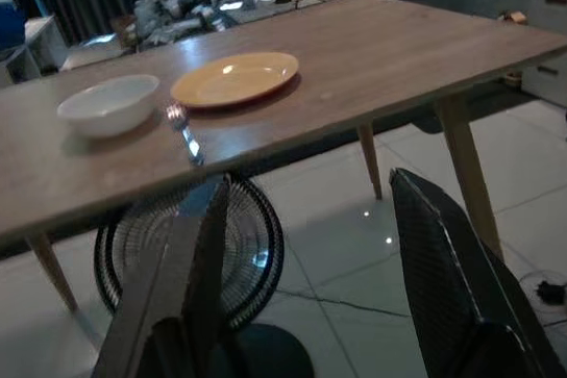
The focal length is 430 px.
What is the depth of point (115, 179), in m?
0.52
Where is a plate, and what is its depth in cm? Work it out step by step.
Pixel: (239, 78)
Edge pixels: (172, 95), (297, 64)
Size in pixels = √((297 - 172)² + (95 - 64)²) = 129 px
Actual size ≈ 20.7 cm
Distance = focal length · actual size / size in pixels = 430 · 20.7 / 129 = 69.0 cm
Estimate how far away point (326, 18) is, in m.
0.98
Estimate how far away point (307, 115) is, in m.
0.56
